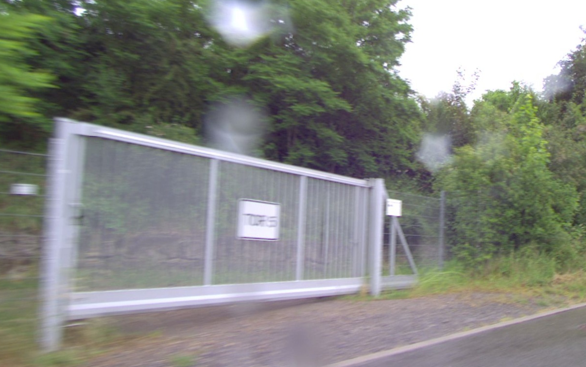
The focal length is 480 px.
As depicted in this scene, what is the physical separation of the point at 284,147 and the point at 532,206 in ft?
25.9

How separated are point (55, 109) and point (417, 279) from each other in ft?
31.4

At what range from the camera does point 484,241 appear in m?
10.5

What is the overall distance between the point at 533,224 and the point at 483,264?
2.02 m

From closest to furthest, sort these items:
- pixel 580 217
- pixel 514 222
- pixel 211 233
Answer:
pixel 211 233
pixel 514 222
pixel 580 217

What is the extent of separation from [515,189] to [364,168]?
7.13 metres

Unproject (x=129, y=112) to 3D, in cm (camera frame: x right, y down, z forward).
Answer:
(-421, -177, 1344)

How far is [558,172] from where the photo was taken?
452 inches

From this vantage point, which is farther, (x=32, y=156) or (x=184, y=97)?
(x=184, y=97)

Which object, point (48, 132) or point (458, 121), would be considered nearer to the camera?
point (48, 132)

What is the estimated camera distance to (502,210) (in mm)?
10601

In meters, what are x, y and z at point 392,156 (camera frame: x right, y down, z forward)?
(3.62, -0.93, 17.22)

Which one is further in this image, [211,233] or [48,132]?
[48,132]

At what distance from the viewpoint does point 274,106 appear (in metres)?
16.1

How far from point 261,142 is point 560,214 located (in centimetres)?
962

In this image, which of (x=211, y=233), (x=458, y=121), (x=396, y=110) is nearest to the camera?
(x=211, y=233)

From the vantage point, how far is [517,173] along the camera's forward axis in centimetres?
1067

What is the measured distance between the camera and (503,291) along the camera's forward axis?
857 centimetres

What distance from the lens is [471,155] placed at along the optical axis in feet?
34.4

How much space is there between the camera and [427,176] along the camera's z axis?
1841 centimetres

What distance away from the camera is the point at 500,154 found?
1036cm

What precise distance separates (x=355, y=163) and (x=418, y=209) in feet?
8.89

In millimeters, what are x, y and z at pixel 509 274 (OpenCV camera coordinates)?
(4604, 1840, 9680)
